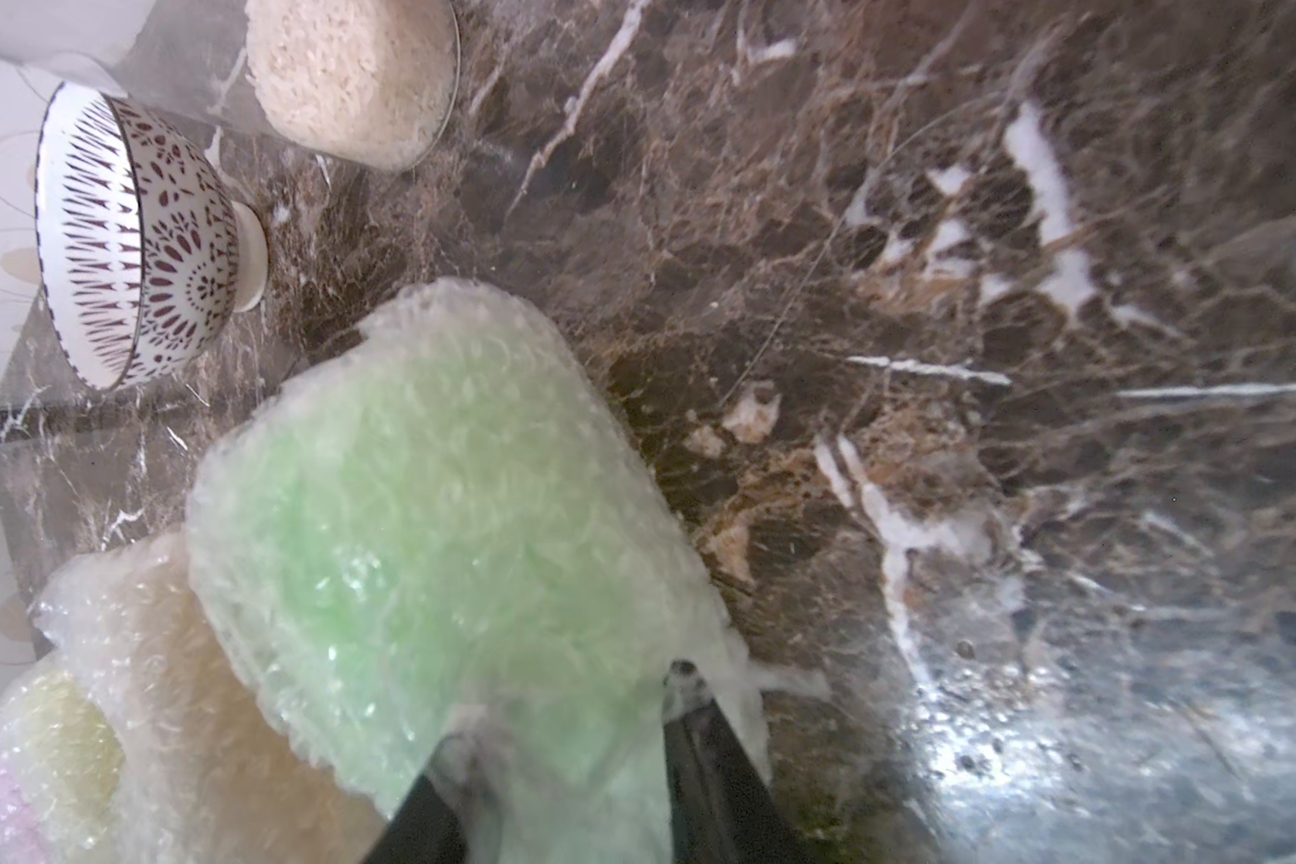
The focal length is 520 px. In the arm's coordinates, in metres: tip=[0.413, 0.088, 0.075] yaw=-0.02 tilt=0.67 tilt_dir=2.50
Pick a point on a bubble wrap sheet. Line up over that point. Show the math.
Bubble wrap sheet: pixel (44, 762)
Going straight down, the gripper lands at: (704, 573)
Error right in the picture ≈ -0.260 m
Error up in the picture ≈ -0.108 m
Picture right, in the arm's axes = (cos(yaw), sin(yaw)) = (cos(-0.02), sin(-0.02)) = (1.000, -0.020)
Picture up, in the arm's axes = (-sin(yaw), cos(yaw)) = (0.020, 1.000)
Move = error right × picture right + error up × picture up = -0.260 × (1.000, -0.020) + (-0.108) × (0.020, 1.000) = (-0.262, -0.103) m
New position = tip + move = (0.413, 0.088) + (-0.262, -0.103) = (0.151, -0.015) m
Length of the move = √((-0.262)² + (-0.103)²) = 0.282 m
Lined up before moving (within 0.02 m)? 0.282 ≥ 0.02, so no
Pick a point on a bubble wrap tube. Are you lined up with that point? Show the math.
Bubble wrap tube: pixel (219, 794)
Going straight down, the gripper lands at: (704, 573)
Error right in the picture ≈ -0.115 m
Error up in the picture ≈ -0.060 m
Picture right, in the arm's axes = (cos(yaw), sin(yaw)) = (cos(-0.02), sin(-0.02)) = (1.000, -0.020)
Picture up, in the arm's axes = (-sin(yaw), cos(yaw)) = (0.020, 1.000)
Move = error right × picture right + error up × picture up = -0.115 × (1.000, -0.020) + (-0.060) × (0.020, 1.000) = (-0.116, -0.058) m
New position = tip + move = (0.413, 0.088) + (-0.116, -0.058) = (0.297, 0.030) m
Length of the move = √((-0.116)² + (-0.058)²) = 0.130 m
Lined up (within 0.02 m)? 0.130 ≥ 0.02, so no
